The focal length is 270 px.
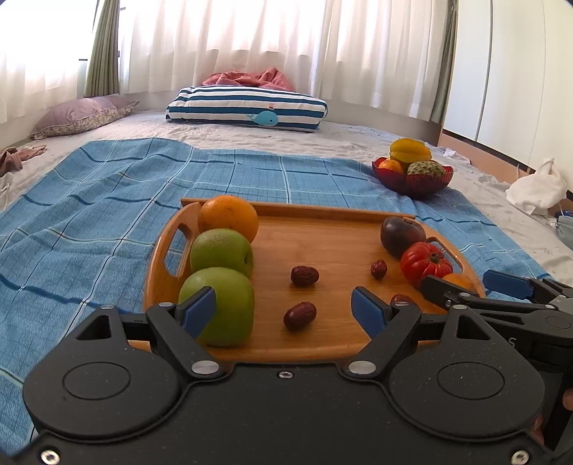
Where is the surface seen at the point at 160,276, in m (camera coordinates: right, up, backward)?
(-0.109, -0.045, -0.212)

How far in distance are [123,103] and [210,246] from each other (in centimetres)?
158.9

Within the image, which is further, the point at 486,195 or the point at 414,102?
the point at 414,102

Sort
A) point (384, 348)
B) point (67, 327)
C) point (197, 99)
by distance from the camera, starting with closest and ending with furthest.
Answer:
point (384, 348), point (67, 327), point (197, 99)

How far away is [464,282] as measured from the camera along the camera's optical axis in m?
0.218

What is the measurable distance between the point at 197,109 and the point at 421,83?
1479 millimetres

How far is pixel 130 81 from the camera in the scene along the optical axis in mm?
1342

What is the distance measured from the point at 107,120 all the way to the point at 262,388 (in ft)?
4.954

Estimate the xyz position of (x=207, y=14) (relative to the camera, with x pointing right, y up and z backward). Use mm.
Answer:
(-483, 1299, -1208)

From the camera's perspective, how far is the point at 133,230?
0.996ft

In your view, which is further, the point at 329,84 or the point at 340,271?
the point at 329,84

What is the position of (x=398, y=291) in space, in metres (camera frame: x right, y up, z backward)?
(0.125, -0.074, -0.273)

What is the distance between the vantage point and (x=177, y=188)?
0.434m

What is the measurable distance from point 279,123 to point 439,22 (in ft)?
5.015

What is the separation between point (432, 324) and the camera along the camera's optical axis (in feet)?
0.282

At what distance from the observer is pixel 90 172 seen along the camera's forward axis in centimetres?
46.0

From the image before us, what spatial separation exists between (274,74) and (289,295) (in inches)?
59.82

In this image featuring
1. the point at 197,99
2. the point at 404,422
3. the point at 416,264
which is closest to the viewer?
the point at 404,422

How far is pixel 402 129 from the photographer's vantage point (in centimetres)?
167.3

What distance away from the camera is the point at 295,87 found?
1529mm

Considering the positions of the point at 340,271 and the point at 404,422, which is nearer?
the point at 404,422

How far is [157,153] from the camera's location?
54.0 centimetres

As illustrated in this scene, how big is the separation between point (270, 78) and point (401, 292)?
58.43 inches
